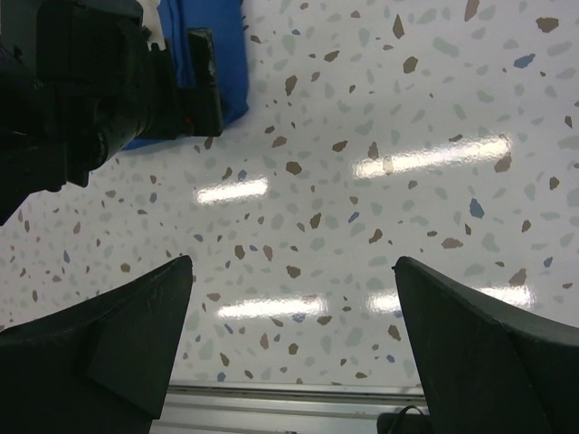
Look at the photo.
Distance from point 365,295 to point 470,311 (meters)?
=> Roughly 0.332m.
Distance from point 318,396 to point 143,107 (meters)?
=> Roughly 0.373m.
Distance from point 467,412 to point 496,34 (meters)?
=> Roughly 0.396m.
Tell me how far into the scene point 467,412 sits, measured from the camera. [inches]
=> It's roughly 3.5in from the lens.
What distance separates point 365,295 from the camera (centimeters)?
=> Somewhere near 41.1cm.
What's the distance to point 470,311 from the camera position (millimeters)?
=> 87mm, roughly.
